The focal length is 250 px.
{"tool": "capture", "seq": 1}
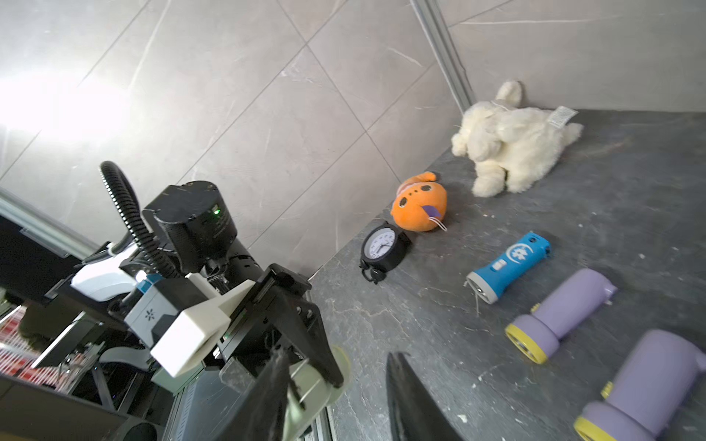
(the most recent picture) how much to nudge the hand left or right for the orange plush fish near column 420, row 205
6.2 inches to the right
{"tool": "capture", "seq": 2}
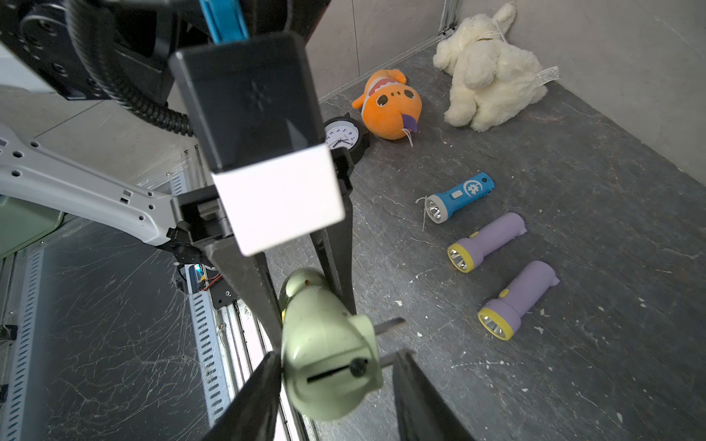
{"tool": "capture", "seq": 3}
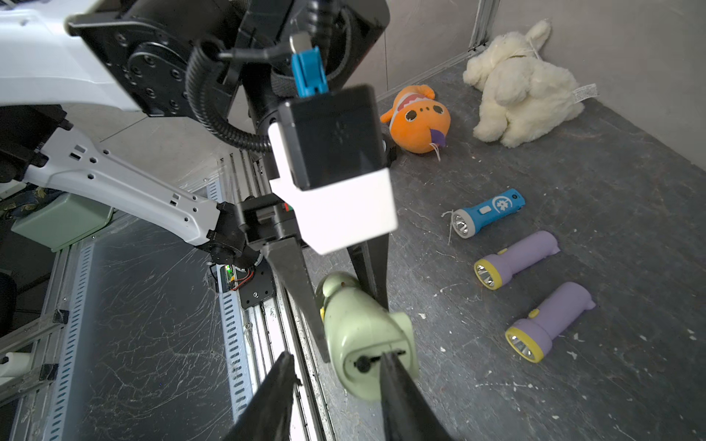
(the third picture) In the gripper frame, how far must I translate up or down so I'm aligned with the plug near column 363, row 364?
0.6 inches down
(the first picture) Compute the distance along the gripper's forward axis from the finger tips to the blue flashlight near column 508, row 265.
9.2 inches
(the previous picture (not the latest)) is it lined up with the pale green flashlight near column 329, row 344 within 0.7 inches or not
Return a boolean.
true
